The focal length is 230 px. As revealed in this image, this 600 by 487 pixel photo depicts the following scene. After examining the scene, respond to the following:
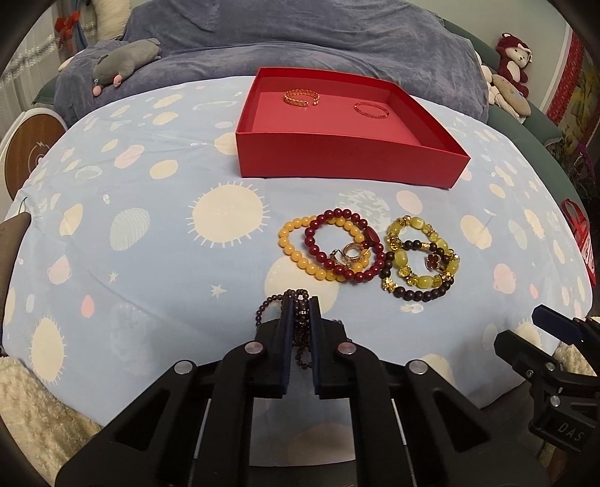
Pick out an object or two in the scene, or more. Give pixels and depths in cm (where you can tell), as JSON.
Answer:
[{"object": "red tray", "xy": [348, 165], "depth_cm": 20.1}, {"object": "green-yellow bracelet", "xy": [412, 224]}, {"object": "grey plush toy", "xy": [124, 62]}, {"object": "dark purple bead strand", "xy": [267, 304]}, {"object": "dark brown bead bracelet", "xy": [419, 295]}, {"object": "yellow bead bracelet", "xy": [288, 252]}]

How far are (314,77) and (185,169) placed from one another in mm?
269

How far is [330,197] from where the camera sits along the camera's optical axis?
20.2cm

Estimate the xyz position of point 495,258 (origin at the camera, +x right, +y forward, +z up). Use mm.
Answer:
(209, 181, -16)

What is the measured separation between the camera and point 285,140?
175mm

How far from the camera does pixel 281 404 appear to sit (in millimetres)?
110

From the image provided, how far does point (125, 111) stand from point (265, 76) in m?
0.300

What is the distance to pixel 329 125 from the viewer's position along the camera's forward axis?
0.278 meters

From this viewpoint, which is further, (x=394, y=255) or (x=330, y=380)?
(x=394, y=255)

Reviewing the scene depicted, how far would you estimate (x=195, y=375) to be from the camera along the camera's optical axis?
0.064m

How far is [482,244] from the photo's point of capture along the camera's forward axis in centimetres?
19.1

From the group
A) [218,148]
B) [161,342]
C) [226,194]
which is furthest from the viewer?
[218,148]

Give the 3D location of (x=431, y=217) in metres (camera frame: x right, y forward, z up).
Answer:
(0.130, 0.202, 0.026)

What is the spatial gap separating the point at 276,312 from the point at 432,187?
21.8cm

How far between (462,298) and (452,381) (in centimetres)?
7.1

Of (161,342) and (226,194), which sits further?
(226,194)

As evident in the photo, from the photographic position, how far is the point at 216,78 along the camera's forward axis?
66.8cm

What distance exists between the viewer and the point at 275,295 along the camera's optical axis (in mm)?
148
